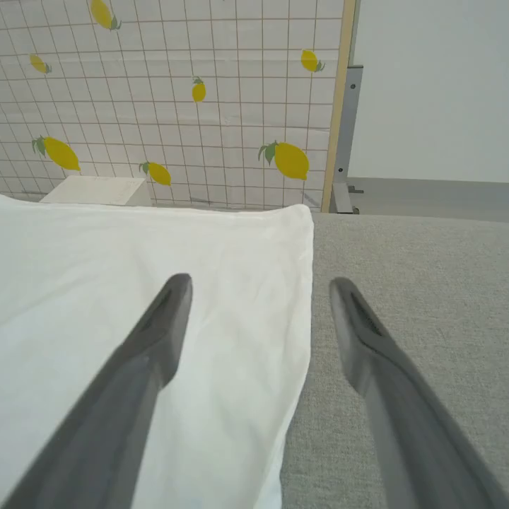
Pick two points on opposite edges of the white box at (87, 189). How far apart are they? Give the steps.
True span ≈ 24.2 cm
Endpoints: (53, 188), (148, 192)
Span in pixels = sqrt((148 - 53)^2 + (192 - 188)^2) = 95 px
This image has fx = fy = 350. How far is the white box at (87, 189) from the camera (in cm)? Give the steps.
Distance from the camera = focal length * true span / span in pixels = 350 * 24.2 / 95 = 89.2 cm
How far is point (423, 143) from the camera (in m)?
0.904
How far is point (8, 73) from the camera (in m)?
0.782
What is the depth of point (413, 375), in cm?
7.4
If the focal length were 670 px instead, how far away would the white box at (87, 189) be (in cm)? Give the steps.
Distance from the camera = focal length * true span / span in pixels = 670 * 24.2 / 95 = 170.7 cm
